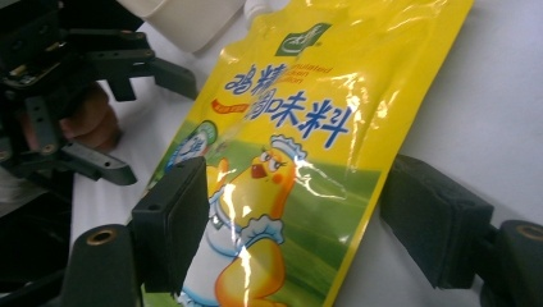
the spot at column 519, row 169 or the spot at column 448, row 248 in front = The spot at column 448, row 248.
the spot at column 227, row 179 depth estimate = 106 millimetres.
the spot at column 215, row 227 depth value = 100 millimetres.
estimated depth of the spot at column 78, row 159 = 168 millimetres.
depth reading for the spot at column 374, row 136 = 88 millimetres.
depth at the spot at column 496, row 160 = 92 millimetres.
